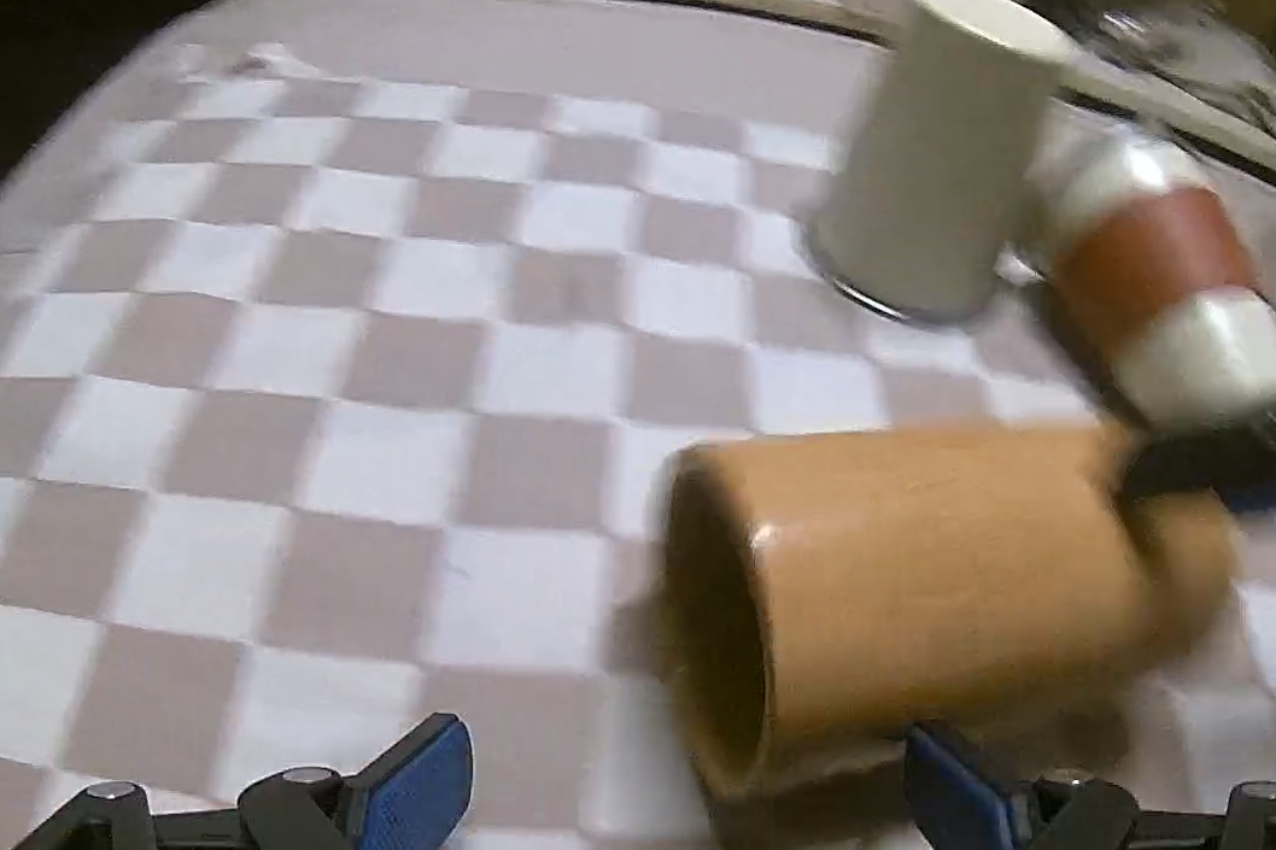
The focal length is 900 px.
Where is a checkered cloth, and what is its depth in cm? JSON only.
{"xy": [316, 390], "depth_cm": 24.2}
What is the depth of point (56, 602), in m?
0.186
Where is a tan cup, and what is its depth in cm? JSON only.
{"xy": [853, 586], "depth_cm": 13.9}
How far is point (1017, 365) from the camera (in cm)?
30.5
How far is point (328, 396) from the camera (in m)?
0.241
